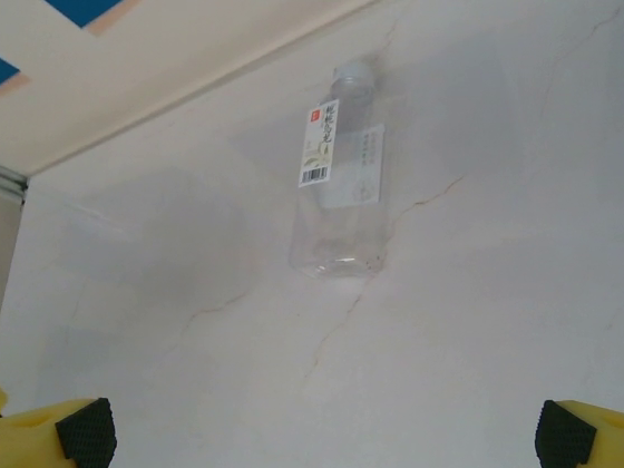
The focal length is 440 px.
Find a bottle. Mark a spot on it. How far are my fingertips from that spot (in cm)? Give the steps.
Where the fingertips would meet: at (326, 421), depth ≈ 9.4 cm
Bottle: at (340, 220), depth ≈ 40.2 cm
Ahead = object depth - fingertip depth = 40.2 - 9.4 = 30.8 cm
Right of the fingertips ≈ 1.7 cm
Down from the fingertips ≈ -7.5 cm
Straight-line distance = √(ahead² + right² + down²) = √(30.8² + 1.7² + (-7.5)²) = 31.7 cm
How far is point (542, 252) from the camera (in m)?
0.310
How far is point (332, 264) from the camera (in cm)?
39.1
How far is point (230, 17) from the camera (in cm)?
49.1
